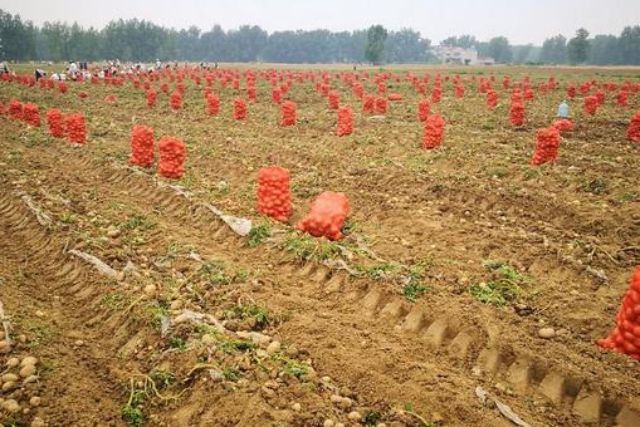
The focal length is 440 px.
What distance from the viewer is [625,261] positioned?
585 centimetres

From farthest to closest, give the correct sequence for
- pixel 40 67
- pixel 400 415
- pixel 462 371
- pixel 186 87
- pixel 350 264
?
1. pixel 40 67
2. pixel 186 87
3. pixel 350 264
4. pixel 462 371
5. pixel 400 415

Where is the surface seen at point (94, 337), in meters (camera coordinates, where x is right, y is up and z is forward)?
(-2.19, -1.20, 4.30)

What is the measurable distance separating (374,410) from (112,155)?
9855 millimetres

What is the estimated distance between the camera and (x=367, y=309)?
493cm

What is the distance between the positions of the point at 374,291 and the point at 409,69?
68335 mm

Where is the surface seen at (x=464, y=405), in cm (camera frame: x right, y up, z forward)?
(114, -150, 350)

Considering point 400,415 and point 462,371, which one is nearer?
point 400,415

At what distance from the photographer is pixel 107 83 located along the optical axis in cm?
3362

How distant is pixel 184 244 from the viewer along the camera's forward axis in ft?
20.0

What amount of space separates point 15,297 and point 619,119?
18.2 meters

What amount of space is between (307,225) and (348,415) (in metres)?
3.42

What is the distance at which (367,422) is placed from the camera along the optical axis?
10.9ft

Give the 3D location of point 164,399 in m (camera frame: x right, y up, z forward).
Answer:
(-1.23, -1.46, 3.49)

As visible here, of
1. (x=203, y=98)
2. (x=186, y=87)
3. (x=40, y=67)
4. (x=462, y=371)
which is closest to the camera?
(x=462, y=371)

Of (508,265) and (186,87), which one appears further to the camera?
(186,87)

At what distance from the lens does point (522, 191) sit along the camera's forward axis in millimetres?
8227

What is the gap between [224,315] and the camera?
444cm

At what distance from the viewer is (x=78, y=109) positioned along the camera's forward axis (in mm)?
19036

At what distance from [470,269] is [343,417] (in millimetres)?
3023

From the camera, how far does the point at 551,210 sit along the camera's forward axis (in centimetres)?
745

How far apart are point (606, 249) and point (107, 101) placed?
23.0 metres

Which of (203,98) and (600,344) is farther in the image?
(203,98)
